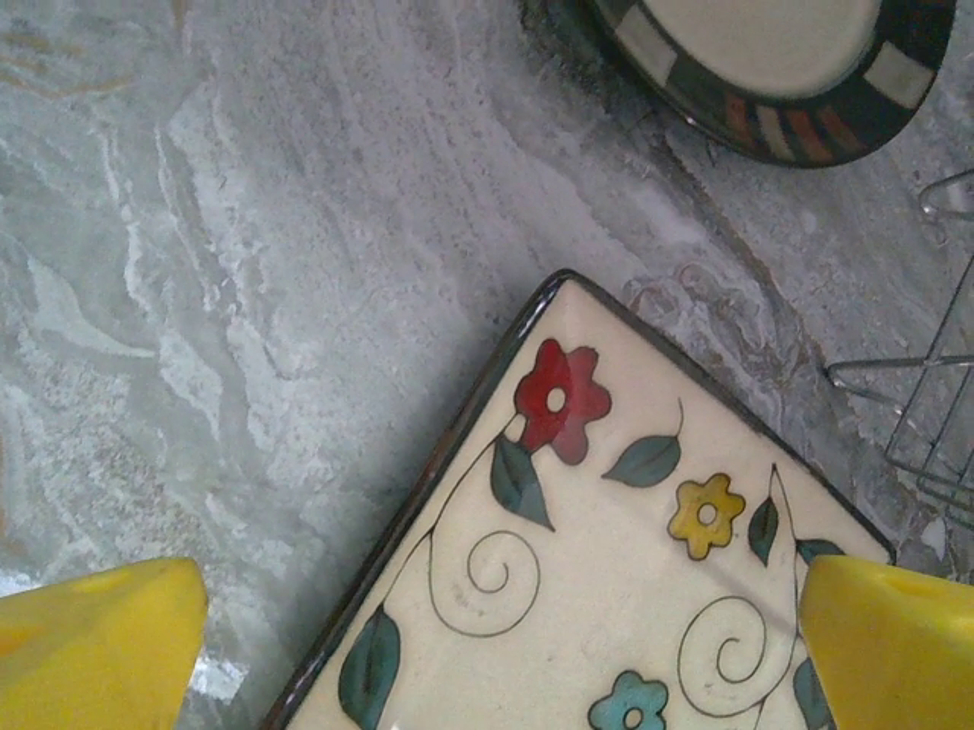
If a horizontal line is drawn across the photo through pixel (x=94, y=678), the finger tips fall above it.
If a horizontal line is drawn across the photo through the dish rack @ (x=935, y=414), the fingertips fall below it.
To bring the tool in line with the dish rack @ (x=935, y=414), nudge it right.
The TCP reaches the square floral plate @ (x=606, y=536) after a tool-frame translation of 0.038 meters to the right, 0.076 meters down and 0.099 meters forward.
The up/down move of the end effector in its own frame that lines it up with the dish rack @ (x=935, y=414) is 0.084 meters down.
